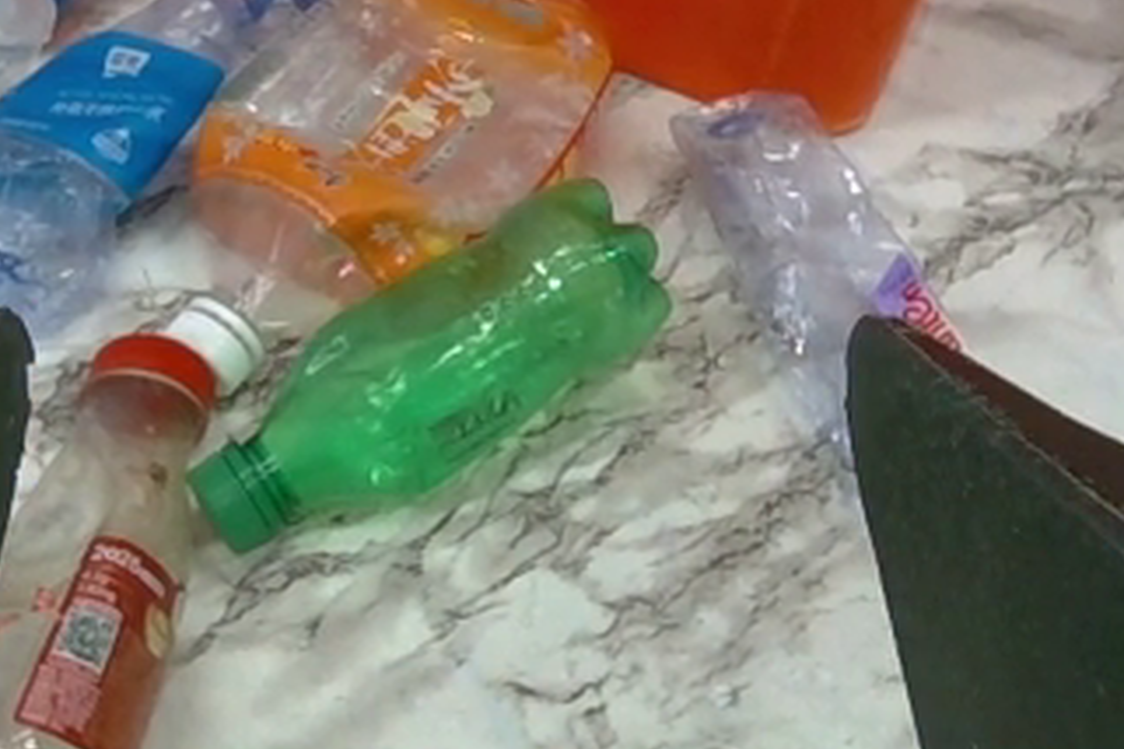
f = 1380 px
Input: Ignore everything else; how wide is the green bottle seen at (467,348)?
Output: About 2.3 in.
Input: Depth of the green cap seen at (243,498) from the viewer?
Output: The green cap seen at (243,498) sits about 15.7 in away.
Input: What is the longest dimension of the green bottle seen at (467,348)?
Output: Best guess, 6.3 in.
